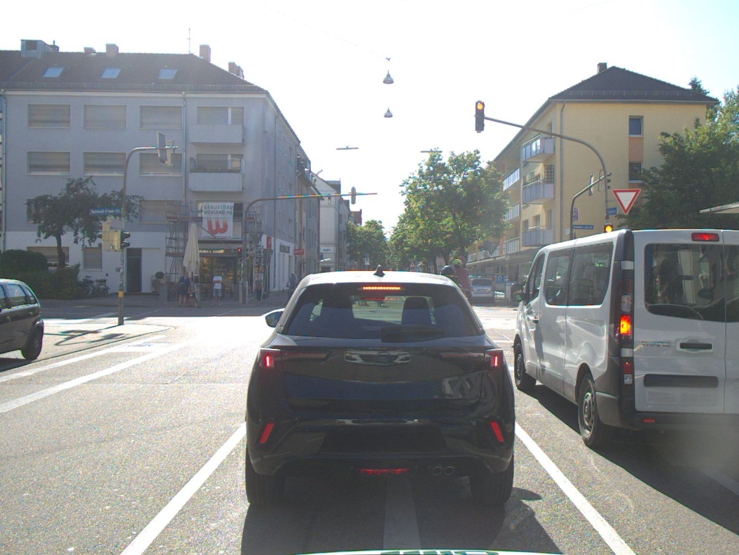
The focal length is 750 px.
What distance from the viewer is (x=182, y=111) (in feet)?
155

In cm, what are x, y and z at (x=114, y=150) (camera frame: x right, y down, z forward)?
(-1594, -755, 4729)

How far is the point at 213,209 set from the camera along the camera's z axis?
44.7 metres

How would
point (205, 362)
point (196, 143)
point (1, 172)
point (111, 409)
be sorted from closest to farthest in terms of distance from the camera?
point (111, 409)
point (205, 362)
point (196, 143)
point (1, 172)

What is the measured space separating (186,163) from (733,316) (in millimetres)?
44084

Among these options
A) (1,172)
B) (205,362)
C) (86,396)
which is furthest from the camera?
(1,172)

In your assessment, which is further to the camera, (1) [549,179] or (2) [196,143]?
(1) [549,179]

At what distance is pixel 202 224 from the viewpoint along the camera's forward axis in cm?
4585

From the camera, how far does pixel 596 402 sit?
6.94 m

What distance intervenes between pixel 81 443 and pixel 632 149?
4502 centimetres

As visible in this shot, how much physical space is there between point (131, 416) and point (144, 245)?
1598 inches

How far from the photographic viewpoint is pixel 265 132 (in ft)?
158

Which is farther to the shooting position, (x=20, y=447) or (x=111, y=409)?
(x=111, y=409)

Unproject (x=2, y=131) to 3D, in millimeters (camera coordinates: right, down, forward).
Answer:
(-23708, -8994, 49232)

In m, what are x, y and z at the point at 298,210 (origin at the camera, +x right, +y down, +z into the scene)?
(-6.31, -5.68, 66.33)

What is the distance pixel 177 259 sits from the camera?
47.0 meters

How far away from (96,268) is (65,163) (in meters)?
6.52

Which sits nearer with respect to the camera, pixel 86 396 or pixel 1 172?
pixel 86 396

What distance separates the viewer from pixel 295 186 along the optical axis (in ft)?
207

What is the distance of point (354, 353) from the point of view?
4478 millimetres

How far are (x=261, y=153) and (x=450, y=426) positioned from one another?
4384cm

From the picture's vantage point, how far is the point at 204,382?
35.6 feet

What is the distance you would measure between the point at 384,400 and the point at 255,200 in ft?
143
